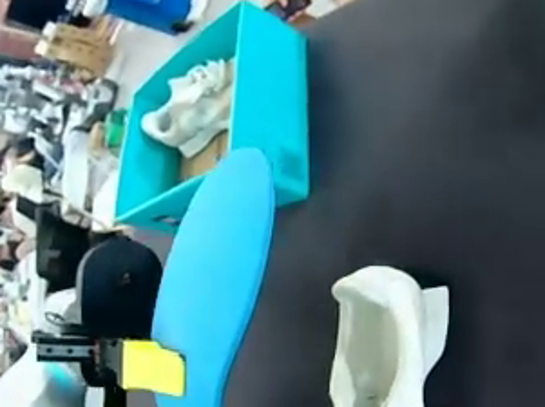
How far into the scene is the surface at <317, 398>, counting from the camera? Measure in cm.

43.6

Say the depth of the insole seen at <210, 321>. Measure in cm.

16.7

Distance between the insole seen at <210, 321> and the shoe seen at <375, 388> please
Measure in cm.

22.2

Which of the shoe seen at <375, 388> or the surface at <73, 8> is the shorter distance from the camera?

shoe seen at <375, 388>

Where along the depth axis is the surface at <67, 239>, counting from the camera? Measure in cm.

164.9

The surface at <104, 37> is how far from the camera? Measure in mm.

4811

